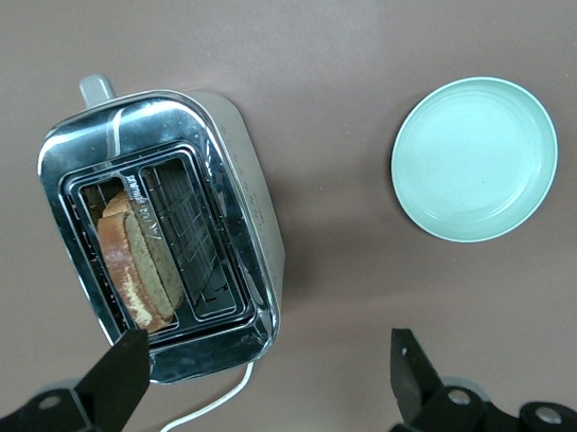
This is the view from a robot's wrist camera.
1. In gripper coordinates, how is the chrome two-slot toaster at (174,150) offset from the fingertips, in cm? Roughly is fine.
The gripper should go 8 centimetres to the left, 7 centimetres up and 16 centimetres forward.
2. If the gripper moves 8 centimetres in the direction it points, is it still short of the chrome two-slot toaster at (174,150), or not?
yep
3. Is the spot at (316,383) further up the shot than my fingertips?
Nope.
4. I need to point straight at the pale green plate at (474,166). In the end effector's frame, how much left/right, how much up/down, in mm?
To line the gripper up with the pale green plate at (474,166) in its own frame, it should move 229 millimetres to the right and 51 millimetres up.
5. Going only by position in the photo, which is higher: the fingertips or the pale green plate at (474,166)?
In the photo, the pale green plate at (474,166) appears higher than the fingertips.
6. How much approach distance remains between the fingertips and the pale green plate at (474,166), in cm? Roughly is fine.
Estimated 35 centimetres.
